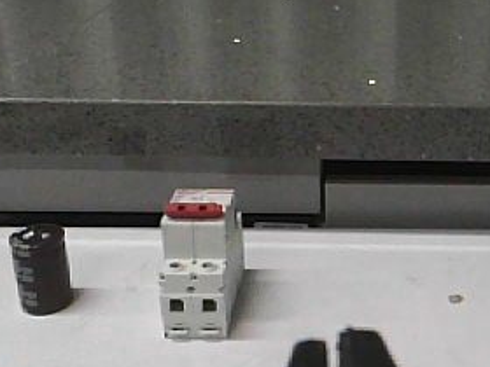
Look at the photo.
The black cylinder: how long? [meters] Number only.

0.051

